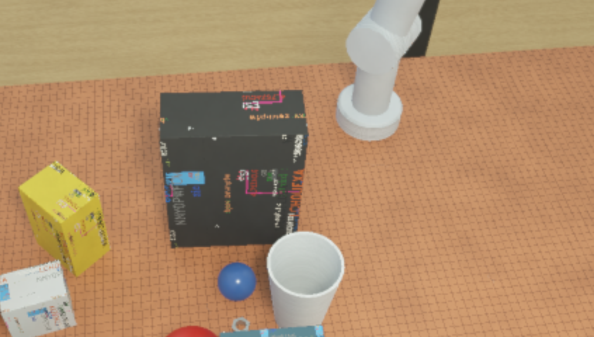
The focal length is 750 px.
the spot at [9, 282] to the ball near [236, 281] dist	0.255 m
the spot at [17, 208] to the cup near [304, 274] dist	0.392 m
the spot at [37, 274] to the spot at [25, 327] dist	0.063 m
the spot at [393, 132] to the spot at [48, 216] dist	0.509 m
